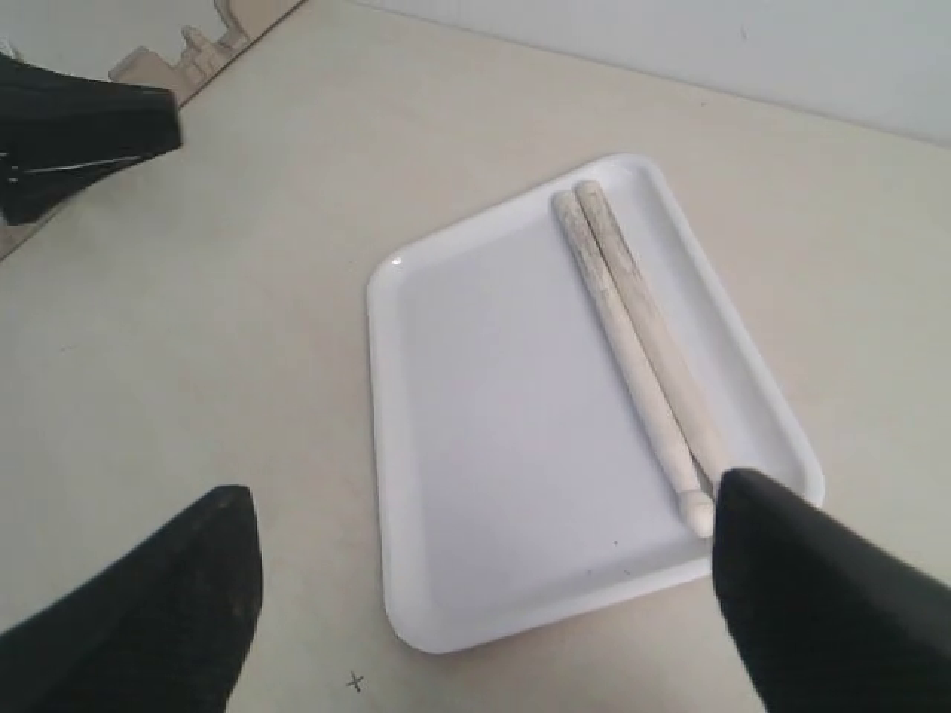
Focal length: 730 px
The gripper is, relative to the tray at <529, 505> in this image, on the left.
Horizontal side of the drumstick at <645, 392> where the fingertips appear: left
In this shot, the vertical image direction of the drumstick with respect to the tray at <529, 505> is up.
